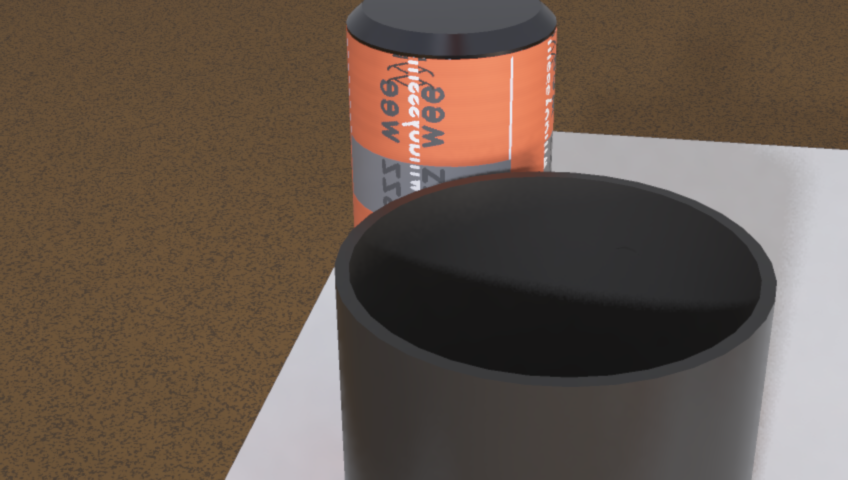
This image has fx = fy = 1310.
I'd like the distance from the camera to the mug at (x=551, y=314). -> About 12.8 in
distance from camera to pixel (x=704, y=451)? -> About 9.8 in
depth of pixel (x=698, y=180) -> About 21.6 in
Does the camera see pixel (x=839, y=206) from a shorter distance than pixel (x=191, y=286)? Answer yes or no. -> Yes
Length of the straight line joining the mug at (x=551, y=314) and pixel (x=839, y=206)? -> About 9.5 in
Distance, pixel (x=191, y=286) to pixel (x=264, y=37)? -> About 24.8 in
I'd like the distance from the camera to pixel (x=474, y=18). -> About 12.5 in
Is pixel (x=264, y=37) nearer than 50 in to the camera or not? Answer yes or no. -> No
